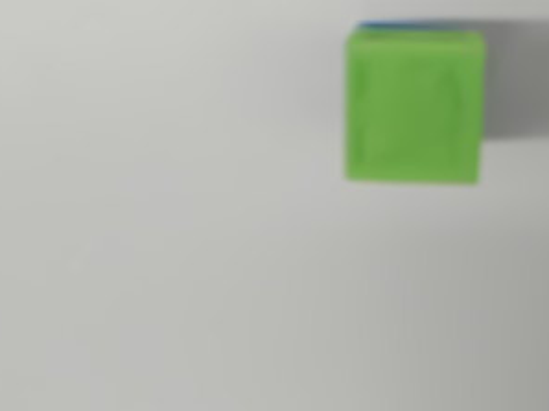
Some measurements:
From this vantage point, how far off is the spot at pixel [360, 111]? Around 35.9 cm.
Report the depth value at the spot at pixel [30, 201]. 50.1 cm from the camera.
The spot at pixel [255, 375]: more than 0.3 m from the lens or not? yes
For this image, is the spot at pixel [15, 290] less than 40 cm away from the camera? no
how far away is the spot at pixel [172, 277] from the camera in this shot I'd estimate 50.2 cm.
